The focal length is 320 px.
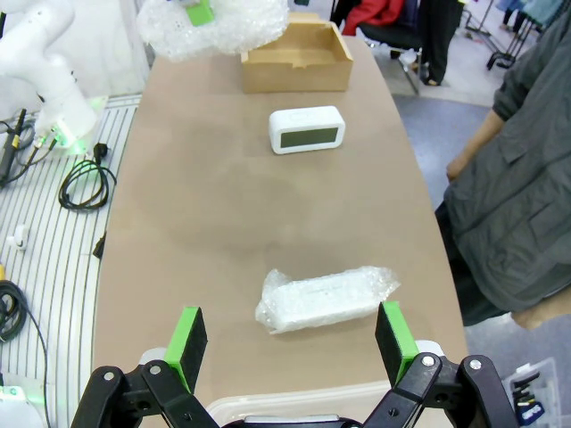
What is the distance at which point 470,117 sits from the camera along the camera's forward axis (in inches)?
82.46

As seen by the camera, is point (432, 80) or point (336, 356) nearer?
point (336, 356)

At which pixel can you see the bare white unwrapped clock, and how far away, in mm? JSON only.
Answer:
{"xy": [307, 130], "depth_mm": 571}

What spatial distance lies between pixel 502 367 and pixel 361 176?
1402 mm

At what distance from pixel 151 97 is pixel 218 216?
1.215ft

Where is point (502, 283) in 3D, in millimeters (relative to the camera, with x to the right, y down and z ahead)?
(439, 128, 550)

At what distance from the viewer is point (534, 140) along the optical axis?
42.8 cm

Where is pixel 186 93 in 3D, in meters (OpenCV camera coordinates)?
(-0.232, -0.295, 0.689)

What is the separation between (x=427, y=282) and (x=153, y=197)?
0.499m

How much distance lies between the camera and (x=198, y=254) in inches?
19.95

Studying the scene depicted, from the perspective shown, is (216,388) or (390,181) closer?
(216,388)

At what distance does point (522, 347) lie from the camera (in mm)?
1296

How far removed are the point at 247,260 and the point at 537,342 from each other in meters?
1.747

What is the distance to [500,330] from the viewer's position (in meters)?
1.343

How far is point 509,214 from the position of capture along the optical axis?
499 millimetres

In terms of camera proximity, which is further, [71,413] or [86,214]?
[86,214]

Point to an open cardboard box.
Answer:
(298, 58)

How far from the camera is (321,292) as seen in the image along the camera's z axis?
410 millimetres

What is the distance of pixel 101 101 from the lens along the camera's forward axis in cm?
84.7
